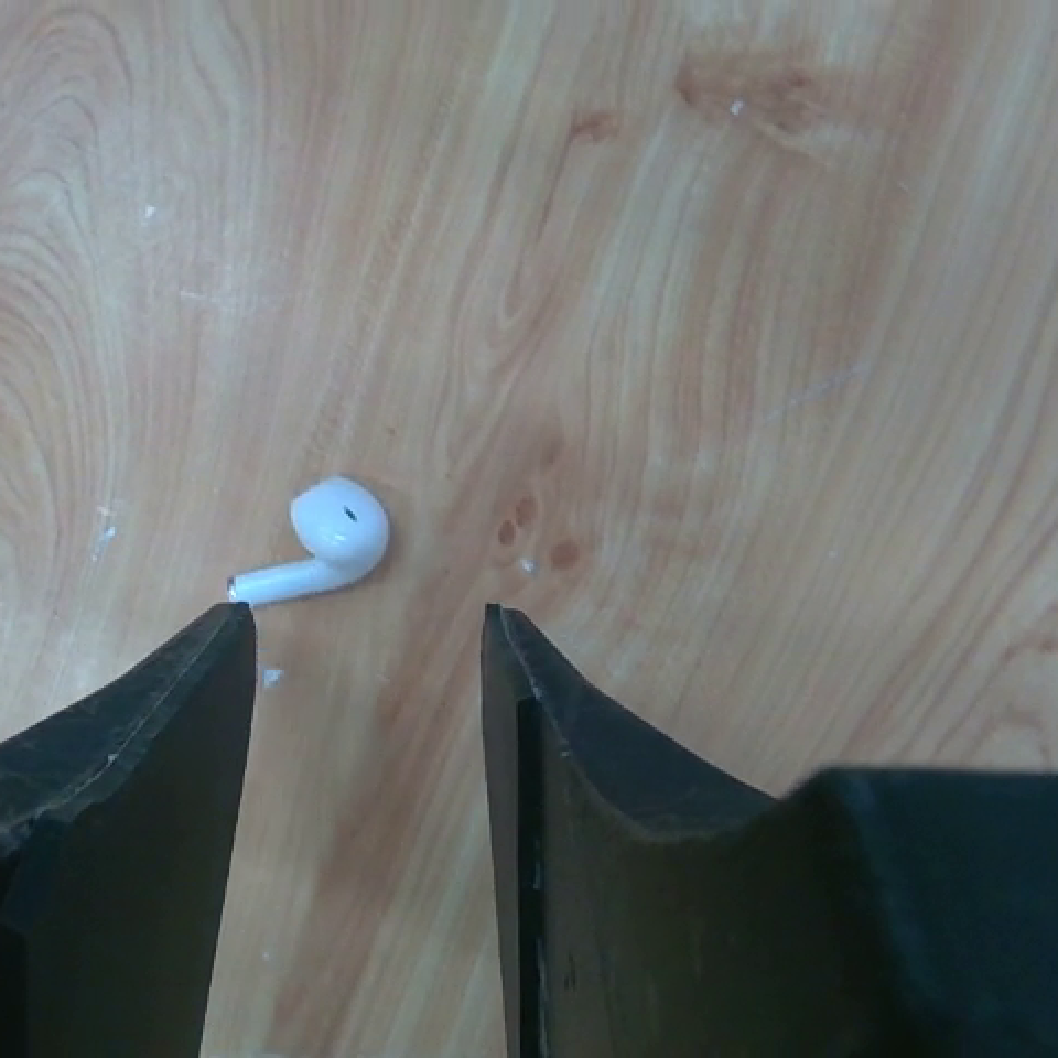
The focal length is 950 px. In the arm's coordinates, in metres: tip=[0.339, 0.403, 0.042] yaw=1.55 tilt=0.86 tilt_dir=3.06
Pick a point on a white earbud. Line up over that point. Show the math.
White earbud: at (342, 523)
Spot straight below the gripper: (354, 618)
Gap right in the image ≈ -0.001 m
Gap up in the image ≈ 0.018 m
Image right, in the arm's axes = (cos(yaw), sin(yaw)) = (cos(1.55), sin(1.55)) = (0.021, 1.000)
Image up, in the arm's axes = (-sin(yaw), cos(yaw)) = (-1.000, 0.021)
Move = gap right × image right + gap up × image up = -0.001 × (0.021, 1.000) + 0.018 × (-1.000, 0.021) = (-0.018, -0.001) m
Goal = tip + move = (0.339, 0.403) + (-0.018, -0.001) = (0.321, 0.402) m
Distance to move = √((-0.018)² + (-0.001)²) = 0.018 m
Lined up already (within 0.02 m)? 0.018 < 0.02, so yes
